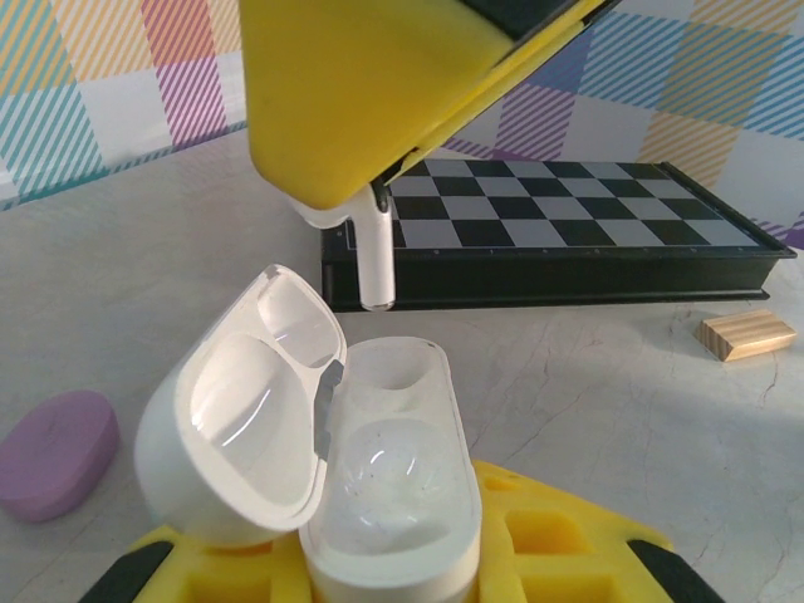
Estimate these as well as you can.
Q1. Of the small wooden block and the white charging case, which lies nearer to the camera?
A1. the white charging case

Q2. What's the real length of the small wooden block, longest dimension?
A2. approx. 65 millimeters

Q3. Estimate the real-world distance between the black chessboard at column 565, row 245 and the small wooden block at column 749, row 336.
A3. approx. 137 millimeters

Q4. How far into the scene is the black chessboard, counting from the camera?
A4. approx. 360 millimeters

